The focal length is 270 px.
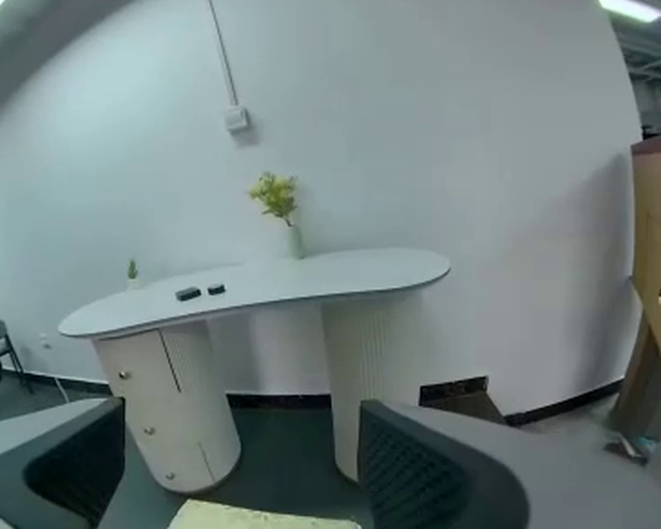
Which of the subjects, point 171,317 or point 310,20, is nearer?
point 171,317

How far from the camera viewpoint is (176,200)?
1.017 meters

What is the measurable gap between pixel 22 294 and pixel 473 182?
2.710 m

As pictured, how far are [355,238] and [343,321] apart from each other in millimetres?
436

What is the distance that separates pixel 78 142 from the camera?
3.028 ft

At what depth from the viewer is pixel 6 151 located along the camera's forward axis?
88.1 centimetres

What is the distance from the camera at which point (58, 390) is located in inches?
51.07

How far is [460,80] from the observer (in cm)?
94.7

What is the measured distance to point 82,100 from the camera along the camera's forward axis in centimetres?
87.3

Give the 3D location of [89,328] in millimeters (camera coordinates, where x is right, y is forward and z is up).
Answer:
(-639, 540, -184)

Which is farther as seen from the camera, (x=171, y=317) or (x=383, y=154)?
(x=383, y=154)

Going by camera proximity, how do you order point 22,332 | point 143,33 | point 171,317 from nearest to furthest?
point 171,317 → point 143,33 → point 22,332

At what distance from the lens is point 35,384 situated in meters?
1.300

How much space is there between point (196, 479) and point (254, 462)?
26.4 centimetres

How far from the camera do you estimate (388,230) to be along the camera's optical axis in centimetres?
106.8

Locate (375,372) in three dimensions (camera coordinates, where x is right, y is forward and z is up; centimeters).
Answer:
(12.9, 72.9, -28.4)

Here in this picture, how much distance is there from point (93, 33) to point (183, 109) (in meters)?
0.793

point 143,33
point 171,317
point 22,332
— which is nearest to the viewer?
point 171,317

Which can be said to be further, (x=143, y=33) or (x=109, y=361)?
(x=143, y=33)

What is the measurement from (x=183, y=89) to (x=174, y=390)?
1167mm

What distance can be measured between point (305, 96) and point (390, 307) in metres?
0.805

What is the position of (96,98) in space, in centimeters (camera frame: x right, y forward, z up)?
(-107.0, 88.0, 84.6)

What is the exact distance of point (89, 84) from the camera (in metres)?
0.857
